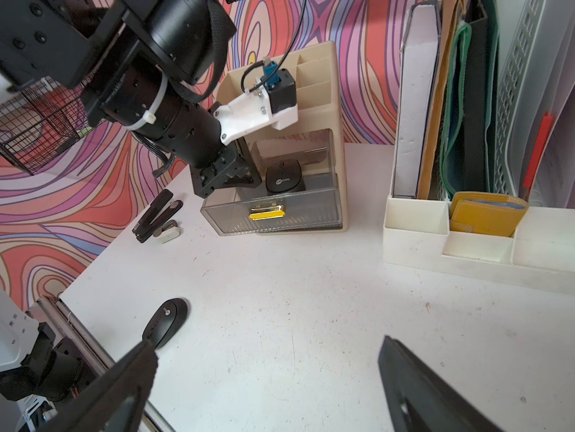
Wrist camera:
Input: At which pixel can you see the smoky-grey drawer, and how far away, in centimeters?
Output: column 310, row 209, 31.0 centimetres
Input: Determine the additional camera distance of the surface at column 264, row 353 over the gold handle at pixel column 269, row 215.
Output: 8.5 centimetres.
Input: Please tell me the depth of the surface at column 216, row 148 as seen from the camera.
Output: 26.7 centimetres.
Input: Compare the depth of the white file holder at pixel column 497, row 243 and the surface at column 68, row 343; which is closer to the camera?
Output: The white file holder at pixel column 497, row 243.
